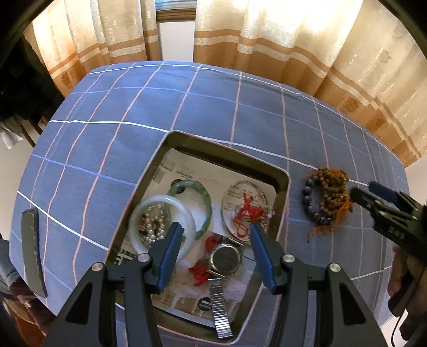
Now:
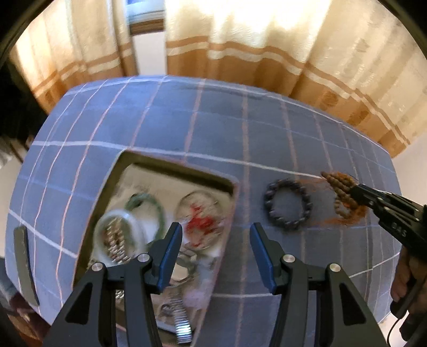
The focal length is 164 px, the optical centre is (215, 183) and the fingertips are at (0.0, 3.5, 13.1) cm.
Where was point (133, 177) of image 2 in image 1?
[175, 162]
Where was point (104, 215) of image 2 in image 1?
[143, 200]
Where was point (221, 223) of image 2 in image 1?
[269, 214]
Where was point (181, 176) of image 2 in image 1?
[228, 164]
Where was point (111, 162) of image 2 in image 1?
[155, 143]
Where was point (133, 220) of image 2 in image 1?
[179, 206]
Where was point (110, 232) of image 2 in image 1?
[148, 219]
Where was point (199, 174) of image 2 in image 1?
[247, 164]
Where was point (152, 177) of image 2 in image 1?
[197, 163]
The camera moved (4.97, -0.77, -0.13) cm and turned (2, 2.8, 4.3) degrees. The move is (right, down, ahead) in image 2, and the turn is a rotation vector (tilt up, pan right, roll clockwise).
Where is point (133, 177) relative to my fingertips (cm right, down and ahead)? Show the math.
Match in image 1: (175, 162)
Lens distortion: too large to triangulate
Depth ≈ 20.8 cm
Right of the camera ≈ -11.3 cm
Down from the camera ≈ -0.8 cm
Offset = (right, down, depth) - fingertips = (-11.3, -0.8, 20.8) - (0.0, 3.5, 13.1) = (-11.3, -4.3, 7.7) cm
Is that point where the fingertips would close? no
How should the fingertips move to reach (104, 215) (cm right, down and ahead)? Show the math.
Match in image 1: (143, 200)
Lens distortion: too large to triangulate
Depth ≈ 15.9 cm
Right of the camera ≈ -13.1 cm
Down from the camera ≈ 3.8 cm
Offset = (right, down, depth) - fingertips = (-13.1, 3.8, 15.9) - (0.0, 3.5, 13.1) = (-13.1, 0.3, 2.8) cm
Is that point where the fingertips would close? no
